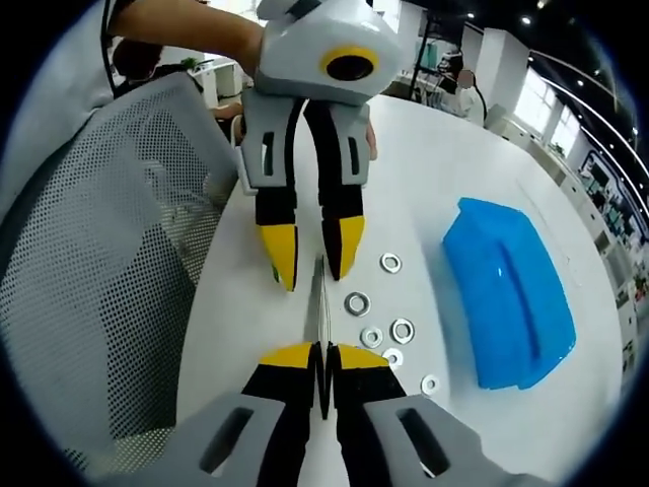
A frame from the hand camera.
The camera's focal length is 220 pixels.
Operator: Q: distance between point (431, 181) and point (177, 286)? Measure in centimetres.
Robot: It's about 33.8 centimetres.
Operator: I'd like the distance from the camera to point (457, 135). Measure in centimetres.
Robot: The depth is 45.2 centimetres.
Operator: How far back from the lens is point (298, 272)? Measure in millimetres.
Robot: About 166 millimetres.
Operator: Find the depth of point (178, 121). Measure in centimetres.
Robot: About 16.2 centimetres from the camera.
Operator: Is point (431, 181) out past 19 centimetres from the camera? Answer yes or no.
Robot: Yes.
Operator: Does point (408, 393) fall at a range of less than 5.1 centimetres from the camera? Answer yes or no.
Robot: No.
